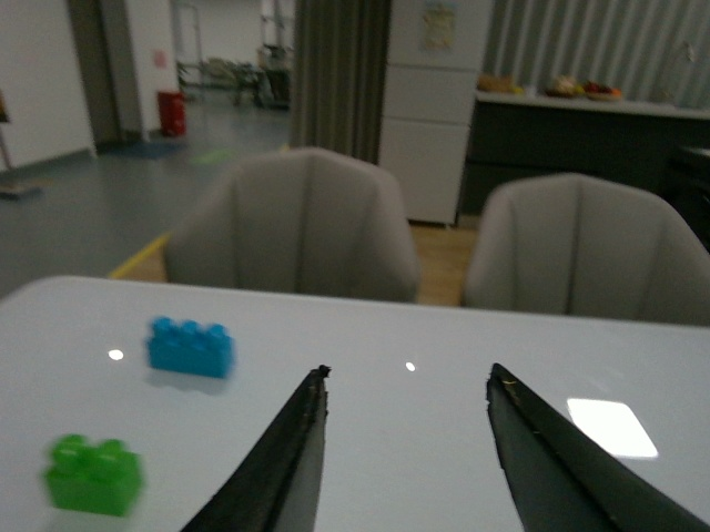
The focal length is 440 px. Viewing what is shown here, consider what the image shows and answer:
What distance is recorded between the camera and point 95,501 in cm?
34.9

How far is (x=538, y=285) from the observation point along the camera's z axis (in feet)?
2.67

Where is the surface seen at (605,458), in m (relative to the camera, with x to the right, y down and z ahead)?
(0.040, 0.030, 0.070)

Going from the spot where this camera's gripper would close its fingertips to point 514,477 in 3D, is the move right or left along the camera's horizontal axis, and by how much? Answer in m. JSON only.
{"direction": "right", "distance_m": 0.022}

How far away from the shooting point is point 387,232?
32.52 inches

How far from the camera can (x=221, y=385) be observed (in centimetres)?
50.8

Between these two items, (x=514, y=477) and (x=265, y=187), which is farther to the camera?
(x=265, y=187)

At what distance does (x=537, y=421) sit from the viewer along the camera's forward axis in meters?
0.08

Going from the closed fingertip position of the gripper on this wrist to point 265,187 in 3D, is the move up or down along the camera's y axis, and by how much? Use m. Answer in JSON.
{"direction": "up", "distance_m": 0.180}

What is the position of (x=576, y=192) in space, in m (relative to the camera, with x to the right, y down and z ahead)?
(0.410, -0.149, 0.814)

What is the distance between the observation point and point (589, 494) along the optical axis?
64 millimetres

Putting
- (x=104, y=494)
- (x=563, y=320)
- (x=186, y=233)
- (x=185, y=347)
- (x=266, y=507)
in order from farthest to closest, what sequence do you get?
(x=186, y=233) > (x=563, y=320) > (x=185, y=347) > (x=104, y=494) > (x=266, y=507)

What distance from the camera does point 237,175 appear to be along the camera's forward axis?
833 millimetres

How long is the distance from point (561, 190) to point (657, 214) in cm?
18.1

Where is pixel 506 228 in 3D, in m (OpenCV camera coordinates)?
(0.278, -0.080, 0.809)

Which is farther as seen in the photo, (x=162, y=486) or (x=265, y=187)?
(x=265, y=187)

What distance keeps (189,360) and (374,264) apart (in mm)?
404

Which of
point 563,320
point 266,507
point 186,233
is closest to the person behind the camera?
point 266,507

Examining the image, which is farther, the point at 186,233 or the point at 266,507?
the point at 186,233

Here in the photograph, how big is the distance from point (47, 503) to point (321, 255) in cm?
56.3

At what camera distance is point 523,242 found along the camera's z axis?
81.4 cm

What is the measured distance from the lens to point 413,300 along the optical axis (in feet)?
2.76

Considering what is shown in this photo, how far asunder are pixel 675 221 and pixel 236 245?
0.81m

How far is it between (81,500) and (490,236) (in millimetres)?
699

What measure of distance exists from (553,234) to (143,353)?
701mm

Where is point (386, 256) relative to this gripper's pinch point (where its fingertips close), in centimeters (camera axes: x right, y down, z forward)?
(5.0, -5.1, 72.1)

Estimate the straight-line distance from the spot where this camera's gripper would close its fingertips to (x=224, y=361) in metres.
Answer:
0.45
